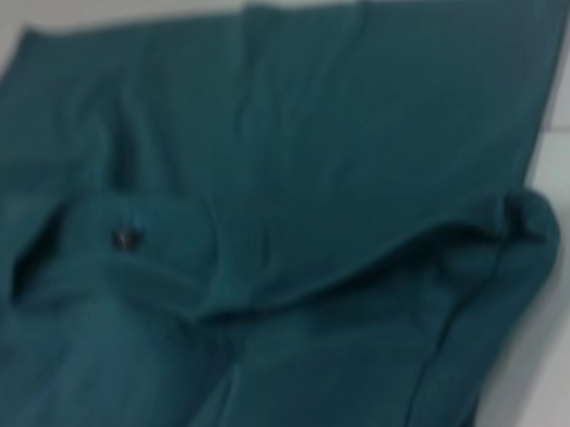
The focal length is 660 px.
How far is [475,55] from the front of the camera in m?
0.452

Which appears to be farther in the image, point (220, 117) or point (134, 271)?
point (220, 117)

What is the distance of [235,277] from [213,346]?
0.046m

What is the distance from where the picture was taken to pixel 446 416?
30.3cm

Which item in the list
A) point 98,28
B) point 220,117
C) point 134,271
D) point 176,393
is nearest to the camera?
point 176,393

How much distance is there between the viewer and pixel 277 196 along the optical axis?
0.429m

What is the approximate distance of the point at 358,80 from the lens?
477 mm

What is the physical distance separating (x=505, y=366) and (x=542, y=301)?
0.131 ft

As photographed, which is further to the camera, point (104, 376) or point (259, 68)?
point (259, 68)

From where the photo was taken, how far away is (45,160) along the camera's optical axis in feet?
1.783

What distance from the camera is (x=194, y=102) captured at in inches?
20.68

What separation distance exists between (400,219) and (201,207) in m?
0.140

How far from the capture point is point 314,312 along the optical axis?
36.1 cm

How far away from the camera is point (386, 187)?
0.402 m

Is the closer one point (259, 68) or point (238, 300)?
point (238, 300)

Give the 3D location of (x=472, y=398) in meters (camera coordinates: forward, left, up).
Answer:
(0.304, -0.087, -0.085)

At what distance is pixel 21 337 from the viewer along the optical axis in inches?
16.80

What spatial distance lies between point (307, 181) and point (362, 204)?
0.150 feet

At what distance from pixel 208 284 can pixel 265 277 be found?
3.7cm

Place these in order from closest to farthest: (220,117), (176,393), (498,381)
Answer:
(498,381), (176,393), (220,117)

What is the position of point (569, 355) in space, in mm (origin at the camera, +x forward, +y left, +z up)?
(305, -132, -66)

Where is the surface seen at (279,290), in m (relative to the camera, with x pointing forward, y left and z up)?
(0.380, 0.003, -0.044)

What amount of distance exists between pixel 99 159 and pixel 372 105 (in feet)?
0.711
